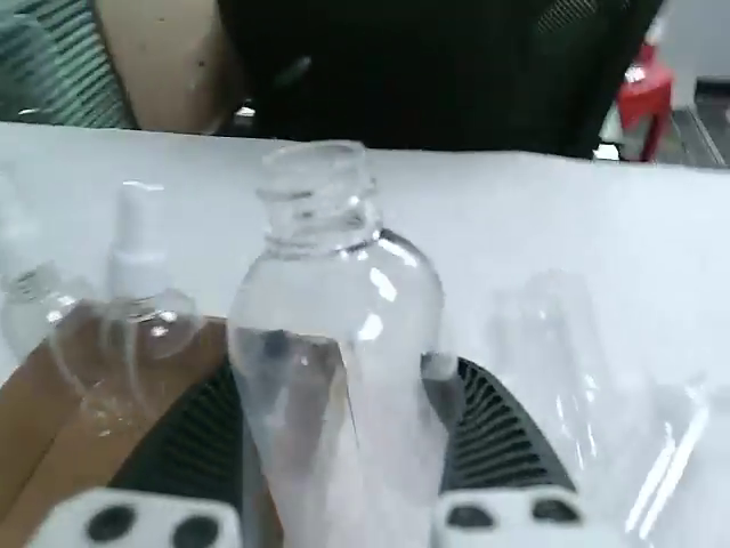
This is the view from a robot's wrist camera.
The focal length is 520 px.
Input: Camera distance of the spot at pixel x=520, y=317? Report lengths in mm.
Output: around 320 millimetres
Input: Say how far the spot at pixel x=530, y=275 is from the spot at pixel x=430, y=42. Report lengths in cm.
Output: around 21.9 centimetres
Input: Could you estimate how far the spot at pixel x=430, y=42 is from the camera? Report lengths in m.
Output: around 0.433 metres
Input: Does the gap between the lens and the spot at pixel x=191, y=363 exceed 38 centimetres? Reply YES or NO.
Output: NO
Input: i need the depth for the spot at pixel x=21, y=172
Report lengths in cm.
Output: around 48.3 centimetres
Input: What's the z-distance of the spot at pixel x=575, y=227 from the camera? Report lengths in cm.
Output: around 36.9 centimetres
